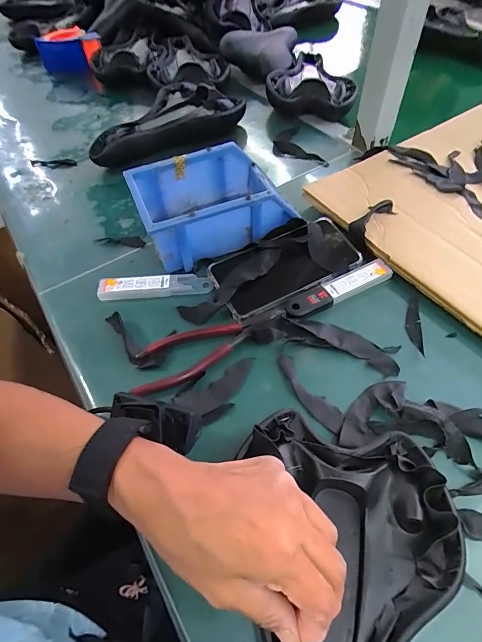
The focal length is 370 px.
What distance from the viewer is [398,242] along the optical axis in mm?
428

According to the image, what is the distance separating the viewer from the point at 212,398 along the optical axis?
34.5cm

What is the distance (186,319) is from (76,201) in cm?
29.2

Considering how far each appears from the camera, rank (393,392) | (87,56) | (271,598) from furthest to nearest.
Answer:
(87,56)
(393,392)
(271,598)

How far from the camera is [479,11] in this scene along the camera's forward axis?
95.4 centimetres

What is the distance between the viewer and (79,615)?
0.379 m

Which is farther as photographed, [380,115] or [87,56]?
[87,56]

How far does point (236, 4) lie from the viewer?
839mm

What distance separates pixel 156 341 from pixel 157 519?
205 millimetres

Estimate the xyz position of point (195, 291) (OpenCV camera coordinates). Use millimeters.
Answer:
(-52, -33, 420)

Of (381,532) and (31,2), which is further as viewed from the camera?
(31,2)

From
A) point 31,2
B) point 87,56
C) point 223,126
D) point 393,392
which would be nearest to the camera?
point 393,392

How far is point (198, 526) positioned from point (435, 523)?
15.9 cm

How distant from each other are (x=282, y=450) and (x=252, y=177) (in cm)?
35.7

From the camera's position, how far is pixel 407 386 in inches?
13.50

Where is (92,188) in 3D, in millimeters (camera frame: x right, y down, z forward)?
(-223, -198, 551)

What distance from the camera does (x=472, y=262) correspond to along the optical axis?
407 mm

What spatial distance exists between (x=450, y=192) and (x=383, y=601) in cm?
46.3

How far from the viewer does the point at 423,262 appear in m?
0.413

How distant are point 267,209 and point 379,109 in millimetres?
246

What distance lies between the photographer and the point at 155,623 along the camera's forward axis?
0.400 m

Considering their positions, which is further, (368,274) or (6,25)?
(6,25)

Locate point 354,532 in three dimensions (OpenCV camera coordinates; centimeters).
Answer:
(7.6, 14.2, 24.7)
